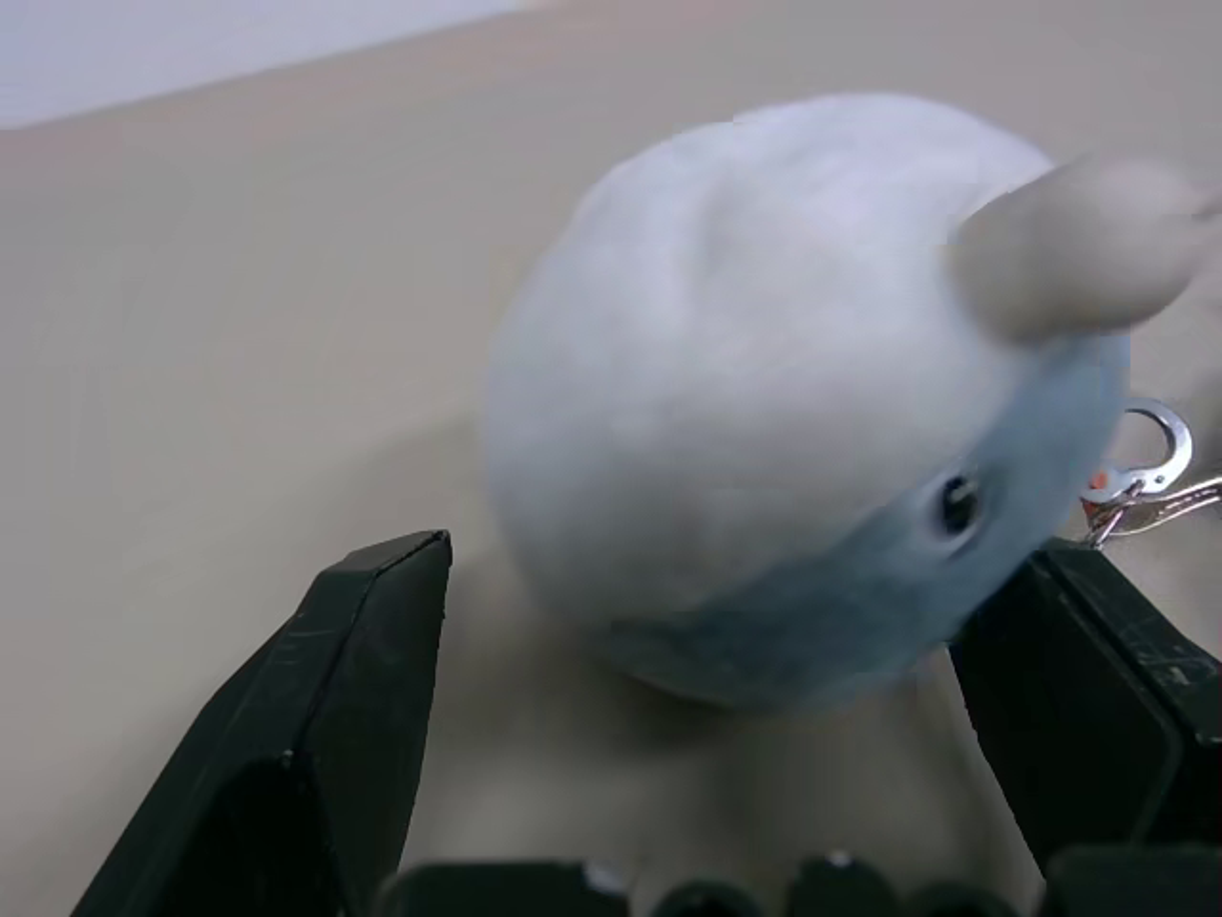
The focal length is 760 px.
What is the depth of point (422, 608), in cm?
9.0
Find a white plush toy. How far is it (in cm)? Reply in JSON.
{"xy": [812, 358], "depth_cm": 6.2}
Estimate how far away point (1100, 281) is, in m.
0.057
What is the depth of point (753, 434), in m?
0.063
